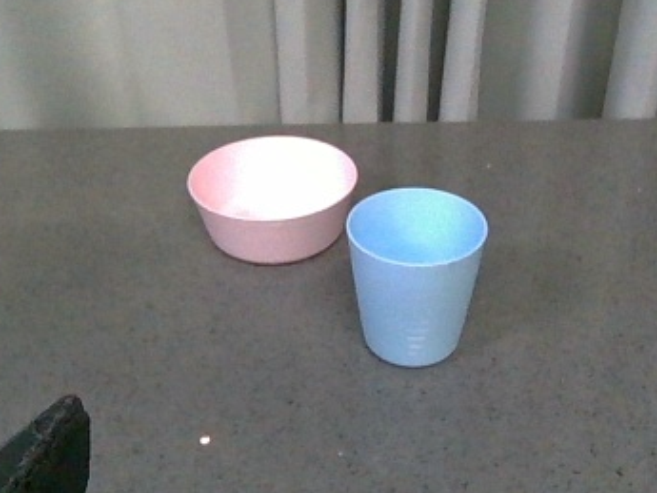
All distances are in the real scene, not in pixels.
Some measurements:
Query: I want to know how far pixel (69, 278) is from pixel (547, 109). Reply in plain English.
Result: About 46.5cm, straight-line.
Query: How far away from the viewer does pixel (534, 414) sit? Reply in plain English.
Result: Its depth is about 40.8cm.
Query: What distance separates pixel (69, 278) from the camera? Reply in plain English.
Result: Depth: 52.1cm.
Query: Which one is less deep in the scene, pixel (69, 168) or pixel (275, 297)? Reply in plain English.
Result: Pixel (275, 297) is nearer the lens.
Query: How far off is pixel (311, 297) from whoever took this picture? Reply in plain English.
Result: Depth: 49.8cm.
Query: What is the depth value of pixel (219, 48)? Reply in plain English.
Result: I'd estimate 68.1cm.
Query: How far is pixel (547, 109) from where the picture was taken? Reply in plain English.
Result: That's 72.6cm.
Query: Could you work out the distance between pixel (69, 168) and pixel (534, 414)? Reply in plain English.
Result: Estimated: 44.7cm.
